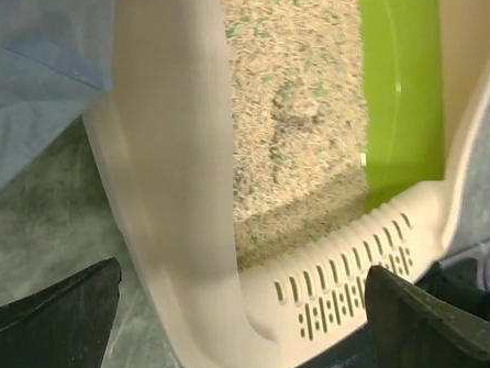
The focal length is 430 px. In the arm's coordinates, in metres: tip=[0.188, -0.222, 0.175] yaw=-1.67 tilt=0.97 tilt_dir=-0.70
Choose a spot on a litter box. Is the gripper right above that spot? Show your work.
Litter box: pixel (241, 329)
Going straight down, the gripper lands at: (144, 237)
Error right in the picture: about 0.045 m
Error up in the picture: about -0.052 m
Picture right, in the arm's axes = (cos(yaw), sin(yaw)) = (cos(-1.67), sin(-1.67)) = (-0.099, -0.995)
Picture up, in the arm's axes = (-sin(yaw), cos(yaw)) = (0.995, -0.099)
Move = error right * picture right + error up * picture up = 0.045 * (-0.099, -0.995) + (-0.052) * (0.995, -0.099) = (-0.056, -0.040) m
New position = tip + move = (0.188, -0.222) + (-0.056, -0.040) = (0.132, -0.262) m
Distance to move = sqrt((-0.056)^2 + (-0.040)^2) = 0.069 m
Lined up (within 0.02 m)? 0.069 >= 0.02, so no
